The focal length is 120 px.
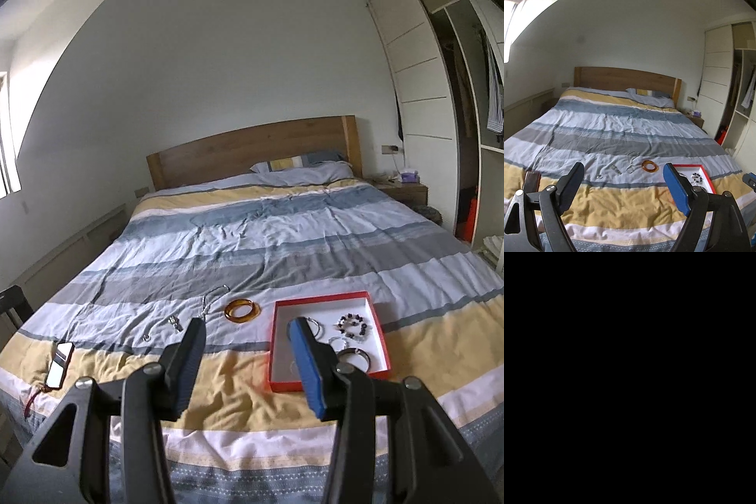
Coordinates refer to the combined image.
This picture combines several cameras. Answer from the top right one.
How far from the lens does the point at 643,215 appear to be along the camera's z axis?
30.4 centimetres

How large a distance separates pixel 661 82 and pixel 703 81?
2.953 feet

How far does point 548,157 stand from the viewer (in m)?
0.467

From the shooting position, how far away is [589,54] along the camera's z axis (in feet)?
5.506

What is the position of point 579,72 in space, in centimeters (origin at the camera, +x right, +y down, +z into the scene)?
(-83.7, -92.2, 174.5)

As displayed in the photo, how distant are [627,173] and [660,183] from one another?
0.499 ft

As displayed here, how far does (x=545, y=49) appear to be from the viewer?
3.986 ft

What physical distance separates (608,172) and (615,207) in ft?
0.575

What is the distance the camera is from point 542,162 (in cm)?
42.7

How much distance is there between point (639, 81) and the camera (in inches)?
74.42

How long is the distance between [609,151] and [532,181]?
16.47 inches

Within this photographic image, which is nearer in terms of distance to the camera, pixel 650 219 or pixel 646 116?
pixel 650 219

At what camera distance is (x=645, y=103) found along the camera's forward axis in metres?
1.707

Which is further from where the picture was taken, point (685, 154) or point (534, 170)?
point (685, 154)

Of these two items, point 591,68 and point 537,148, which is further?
point 591,68

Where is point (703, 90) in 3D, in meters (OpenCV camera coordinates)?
(1.423, -0.710, 1.932)

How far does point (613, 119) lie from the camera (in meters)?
1.041
